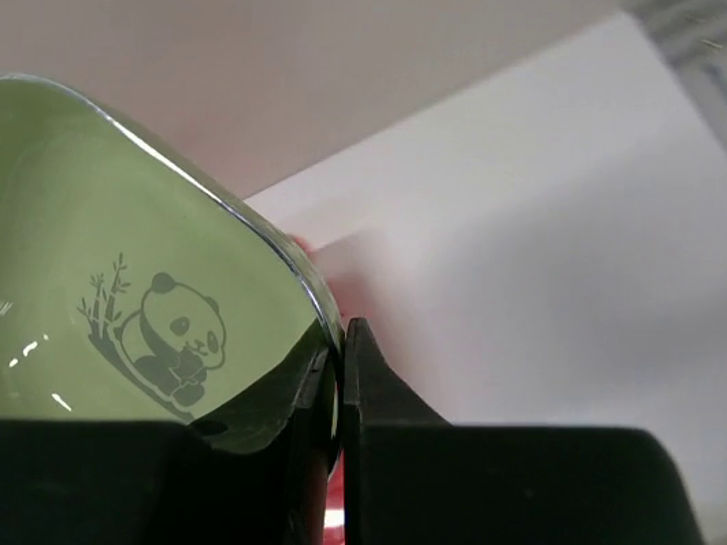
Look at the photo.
- pixel (279, 399) range from camera: 8.8 centimetres.
- pixel (193, 388) range from camera: 18.2 centimetres.
- pixel (416, 499) range from camera: 3.1 centimetres.
- pixel (577, 299) range from camera: 40.4 centimetres.
- pixel (520, 132) range from camera: 45.4 centimetres.
- pixel (548, 349) range from camera: 40.2 centimetres.
- pixel (519, 300) distance to camera: 41.9 centimetres.
